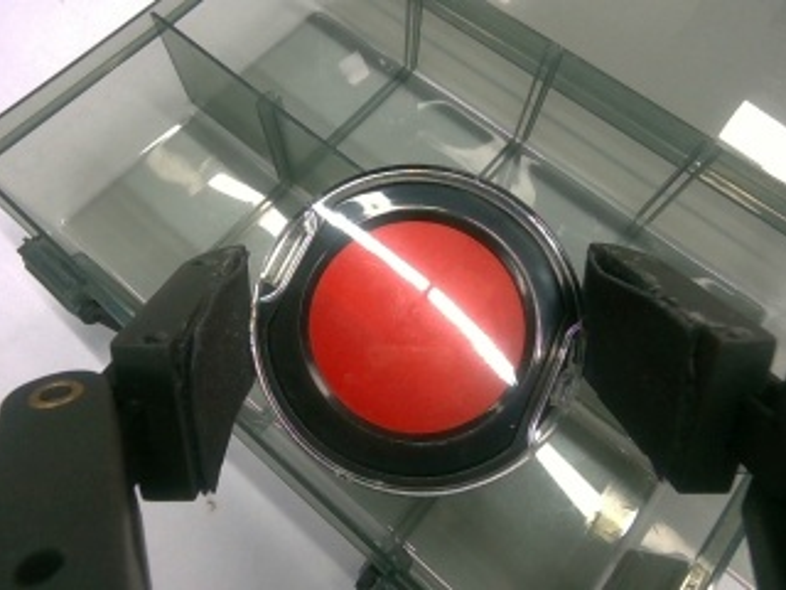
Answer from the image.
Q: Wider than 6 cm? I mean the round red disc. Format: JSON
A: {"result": false}
